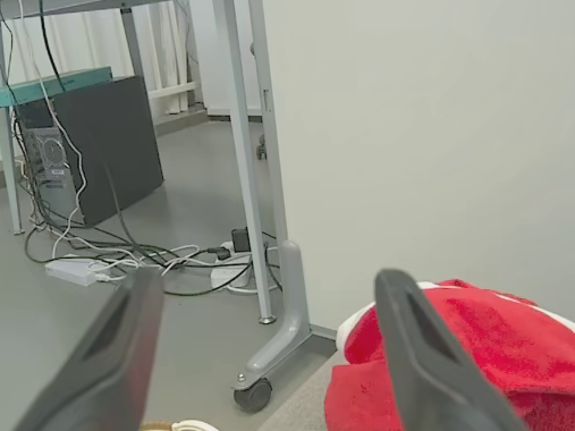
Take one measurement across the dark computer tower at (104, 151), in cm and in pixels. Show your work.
Real size ≈ 44.4 cm
Opposite edges: (31, 168), (156, 140)
Size in pixels = √((156 − 31)² + (168 − 140)²) = 128 px
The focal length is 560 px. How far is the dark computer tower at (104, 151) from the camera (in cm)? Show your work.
Distance from the camera = focal length × real size / size in pixels = 560 × 44.4 / 128 = 194.2 cm
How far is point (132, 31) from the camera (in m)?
2.010
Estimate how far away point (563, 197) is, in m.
0.691
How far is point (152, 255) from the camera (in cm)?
158.7
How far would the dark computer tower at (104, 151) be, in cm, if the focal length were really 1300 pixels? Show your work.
Distance from the camera = focal length × real size / size in pixels = 1300 × 44.4 / 128 = 450.9 cm
